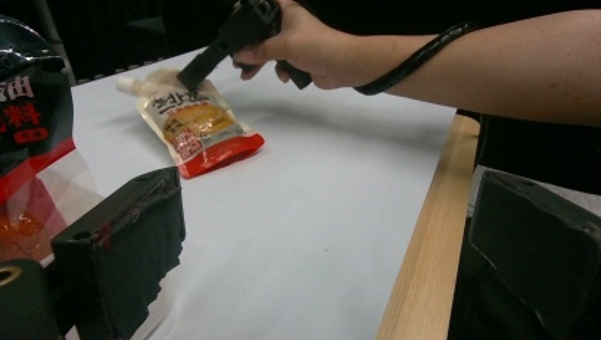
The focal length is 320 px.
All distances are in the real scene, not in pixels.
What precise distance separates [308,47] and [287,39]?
24 mm

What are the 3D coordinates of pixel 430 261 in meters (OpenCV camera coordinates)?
(0.105, 0.074, 0.258)

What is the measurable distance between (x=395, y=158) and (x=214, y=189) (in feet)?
0.640

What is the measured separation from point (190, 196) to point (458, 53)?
0.886 ft

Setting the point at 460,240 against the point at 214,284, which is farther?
the point at 460,240

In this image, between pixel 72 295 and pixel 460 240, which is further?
pixel 460 240

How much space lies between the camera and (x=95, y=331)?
6.2 centimetres

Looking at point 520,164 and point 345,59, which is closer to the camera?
point 345,59

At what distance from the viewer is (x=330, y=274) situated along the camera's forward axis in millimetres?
219

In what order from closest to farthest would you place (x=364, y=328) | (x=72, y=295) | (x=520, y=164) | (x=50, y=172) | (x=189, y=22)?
(x=72, y=295), (x=50, y=172), (x=364, y=328), (x=520, y=164), (x=189, y=22)

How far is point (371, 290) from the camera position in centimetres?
21.0

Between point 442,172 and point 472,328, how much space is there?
0.618ft

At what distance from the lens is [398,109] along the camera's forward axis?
0.462 m

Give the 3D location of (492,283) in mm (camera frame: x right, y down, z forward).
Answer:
(146, 86, 242)

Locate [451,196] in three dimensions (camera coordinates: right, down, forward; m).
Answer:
(0.156, 0.027, 0.331)

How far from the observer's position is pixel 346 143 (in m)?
0.373

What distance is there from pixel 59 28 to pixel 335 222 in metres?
2.363

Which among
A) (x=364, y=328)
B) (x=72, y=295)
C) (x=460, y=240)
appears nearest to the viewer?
(x=72, y=295)

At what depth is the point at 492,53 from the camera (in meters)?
0.279

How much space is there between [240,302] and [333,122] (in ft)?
0.893

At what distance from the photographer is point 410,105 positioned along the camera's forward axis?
0.477m

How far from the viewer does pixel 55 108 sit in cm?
13.2

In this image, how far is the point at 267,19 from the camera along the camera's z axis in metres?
0.322
